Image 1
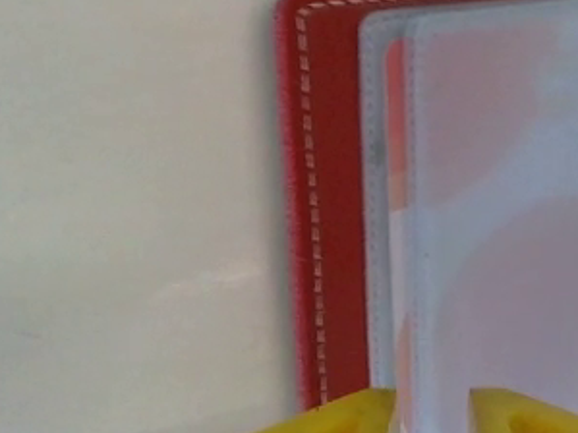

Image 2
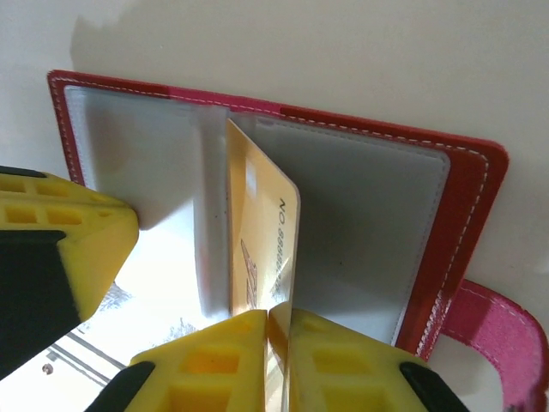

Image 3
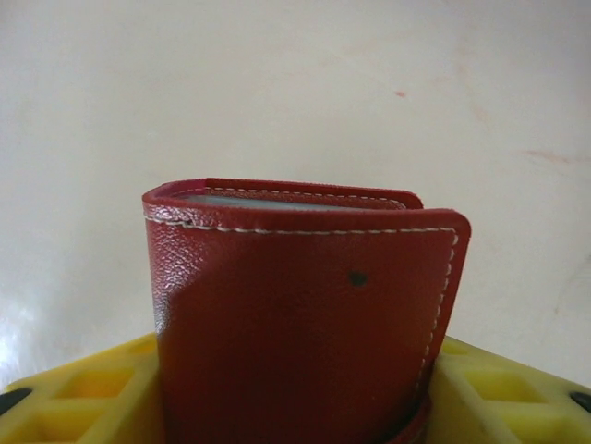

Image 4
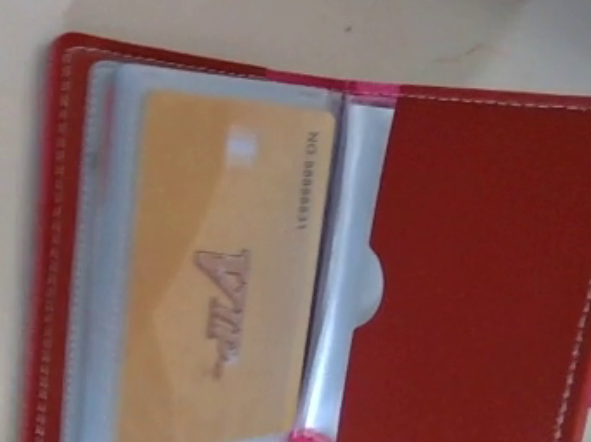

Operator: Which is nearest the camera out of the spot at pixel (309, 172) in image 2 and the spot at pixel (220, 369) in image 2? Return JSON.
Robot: {"value": "spot at pixel (220, 369) in image 2"}
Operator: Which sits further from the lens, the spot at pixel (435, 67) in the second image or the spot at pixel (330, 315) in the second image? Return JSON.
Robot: {"value": "spot at pixel (330, 315) in the second image"}
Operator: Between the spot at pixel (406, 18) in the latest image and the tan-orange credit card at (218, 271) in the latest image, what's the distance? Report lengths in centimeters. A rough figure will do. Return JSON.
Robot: {"value_cm": 11}
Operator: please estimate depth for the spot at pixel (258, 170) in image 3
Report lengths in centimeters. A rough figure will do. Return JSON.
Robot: {"value_cm": 14}
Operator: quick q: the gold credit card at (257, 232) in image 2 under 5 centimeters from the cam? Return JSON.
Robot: {"value": false}
